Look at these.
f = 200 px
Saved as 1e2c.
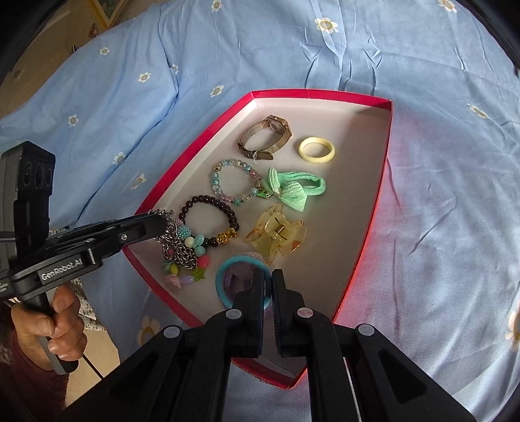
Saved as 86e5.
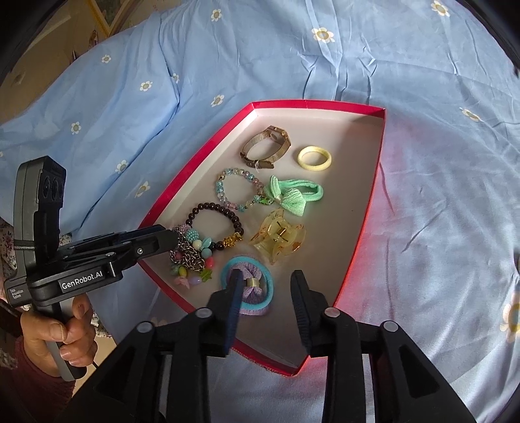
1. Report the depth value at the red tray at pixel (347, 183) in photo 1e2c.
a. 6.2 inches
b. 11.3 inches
a
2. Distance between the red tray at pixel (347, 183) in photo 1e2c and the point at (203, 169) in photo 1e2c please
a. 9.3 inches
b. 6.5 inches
b
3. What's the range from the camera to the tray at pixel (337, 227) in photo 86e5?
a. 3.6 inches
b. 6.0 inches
b
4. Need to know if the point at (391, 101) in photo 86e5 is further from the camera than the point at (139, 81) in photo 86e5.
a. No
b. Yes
a
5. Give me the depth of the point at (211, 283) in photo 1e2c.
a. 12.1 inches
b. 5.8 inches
b
